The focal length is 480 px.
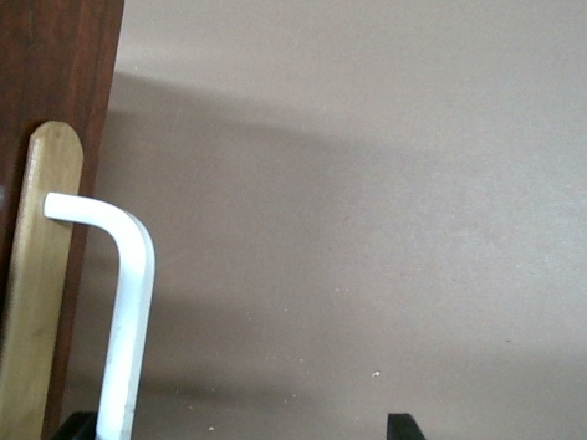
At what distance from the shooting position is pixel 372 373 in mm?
273

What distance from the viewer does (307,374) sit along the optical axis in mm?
274

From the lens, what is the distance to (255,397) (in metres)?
0.27

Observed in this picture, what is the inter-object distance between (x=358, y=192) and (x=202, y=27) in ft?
0.44

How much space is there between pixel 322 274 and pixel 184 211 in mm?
89

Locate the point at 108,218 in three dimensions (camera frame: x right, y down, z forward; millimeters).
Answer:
(-53, -1, 138)

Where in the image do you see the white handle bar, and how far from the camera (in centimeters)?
(122,375), 13.1 centimeters

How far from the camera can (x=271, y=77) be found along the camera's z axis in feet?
0.95

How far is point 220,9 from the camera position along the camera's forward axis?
0.965 feet

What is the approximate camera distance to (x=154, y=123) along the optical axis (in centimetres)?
29.0

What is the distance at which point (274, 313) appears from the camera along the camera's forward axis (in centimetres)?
27.8

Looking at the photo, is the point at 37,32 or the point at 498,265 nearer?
the point at 37,32

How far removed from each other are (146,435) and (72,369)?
5.9cm

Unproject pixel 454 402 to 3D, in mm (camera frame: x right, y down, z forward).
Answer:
(92, 104, 270)

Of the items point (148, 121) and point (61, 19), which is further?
point (148, 121)

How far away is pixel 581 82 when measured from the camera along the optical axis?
0.28 m

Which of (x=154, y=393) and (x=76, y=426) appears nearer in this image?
(x=76, y=426)
